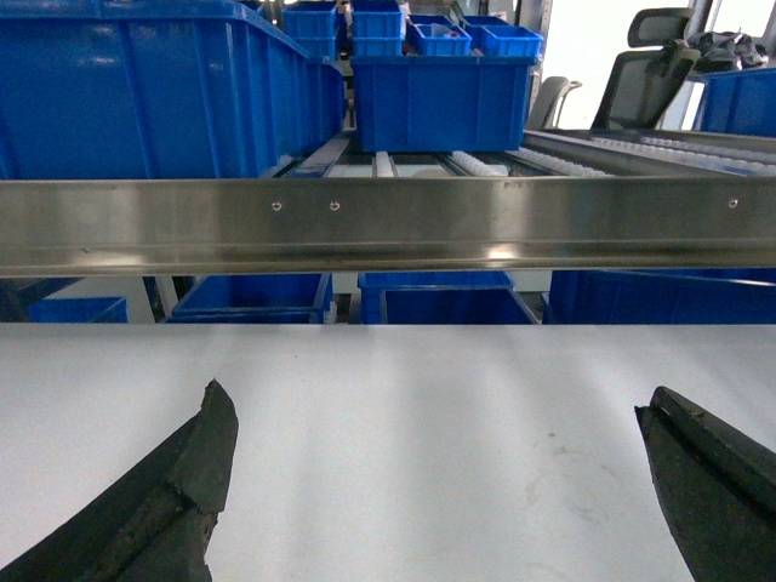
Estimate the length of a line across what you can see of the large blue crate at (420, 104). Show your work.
True size ~ 33.0 cm
Edge pixels: (355, 104), (526, 104)
Apparent size = 526 - 355 = 171 px
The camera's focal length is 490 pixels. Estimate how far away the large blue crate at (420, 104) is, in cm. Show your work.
Depth = focal length * true size / apparent size = 490 * 33.0 / 171 = 94.6 cm
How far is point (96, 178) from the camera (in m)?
0.477
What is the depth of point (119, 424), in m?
0.450
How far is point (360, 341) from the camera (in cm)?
56.6
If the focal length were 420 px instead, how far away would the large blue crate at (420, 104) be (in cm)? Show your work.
Depth = focal length * true size / apparent size = 420 * 33.0 / 171 = 81.1 cm
